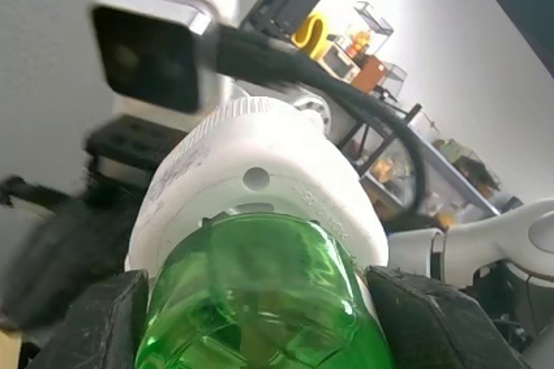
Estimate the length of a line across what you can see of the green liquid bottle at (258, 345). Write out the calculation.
Real size: about 4.0 cm
Edge pixels: (140, 345), (386, 345)
Size in the image = 386 - 140 = 246 px
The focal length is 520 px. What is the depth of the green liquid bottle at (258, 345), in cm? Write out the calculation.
Depth = focal length * real size / size in the image = 520 * 4.0 / 246 = 8.5 cm
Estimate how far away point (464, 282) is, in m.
0.323
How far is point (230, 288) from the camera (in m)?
0.080
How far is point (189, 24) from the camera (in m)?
0.153
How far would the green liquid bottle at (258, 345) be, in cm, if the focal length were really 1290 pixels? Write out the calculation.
Depth = focal length * real size / size in the image = 1290 * 4.0 / 246 = 21.0 cm
